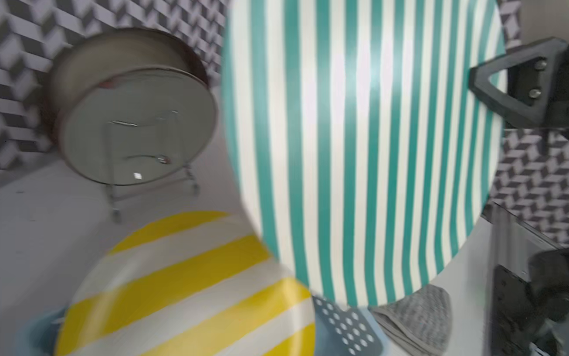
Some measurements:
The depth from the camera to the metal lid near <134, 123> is 0.39 metres.
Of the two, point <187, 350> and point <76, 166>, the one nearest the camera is point <187, 350>.
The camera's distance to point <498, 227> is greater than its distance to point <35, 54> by 0.22 metres.
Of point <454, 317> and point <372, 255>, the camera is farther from point <454, 317>.
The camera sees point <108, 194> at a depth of 0.45 metres.
